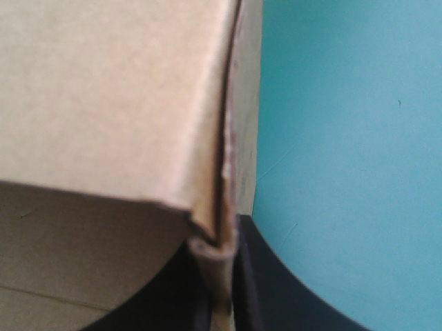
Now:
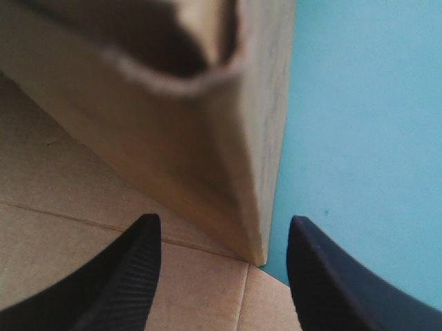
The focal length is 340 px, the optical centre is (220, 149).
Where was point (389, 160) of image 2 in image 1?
[410, 274]
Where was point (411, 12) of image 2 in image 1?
[430, 110]
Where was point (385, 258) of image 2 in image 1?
out of view
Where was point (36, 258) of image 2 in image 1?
out of view
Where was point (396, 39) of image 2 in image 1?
[415, 139]
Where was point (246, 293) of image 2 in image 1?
out of view
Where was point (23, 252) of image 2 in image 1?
out of view
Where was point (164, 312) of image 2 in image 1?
out of view
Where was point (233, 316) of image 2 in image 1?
out of view
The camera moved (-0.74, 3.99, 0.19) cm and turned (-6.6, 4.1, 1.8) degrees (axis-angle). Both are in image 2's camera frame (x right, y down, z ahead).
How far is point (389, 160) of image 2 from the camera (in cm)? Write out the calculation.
In image 1: (410, 274)
Lens distortion: small
Corrected for the turn = (410, 274) rotated by (6.6, -4.1, -1.8) degrees = (377, 222)
Parallax in y = 222 - 160 = 62 px
Pixels from centre = 222 - 149 = 73 px
Depth = (focal length · move down - pixels from centre · move ahead) / parallax = (340 · 3.99 - 73 · 0.19) / 62 = (1356.6 - 13.87) / 62 = 1342.73 / 62 = 21.7 cm
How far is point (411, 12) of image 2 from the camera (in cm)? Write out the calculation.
In image 1: (430, 110)
Lens distortion: small
Corrected for the turn = (430, 110) rotated by (6.6, -4.1, -1.8) degrees = (400, 66)
Parallax in y = 66 - 12 = 54 px
Pixels from centre = 66 - 149 = -83 px
Depth = (focal length · move down - pixels from centre · move ahead) / parallax = (340 · 3.99 - (-83) · 0.19) / 54 = (1356.6 - (-15.77)) / 54 = 1372.37 / 54 = 25.4 cm
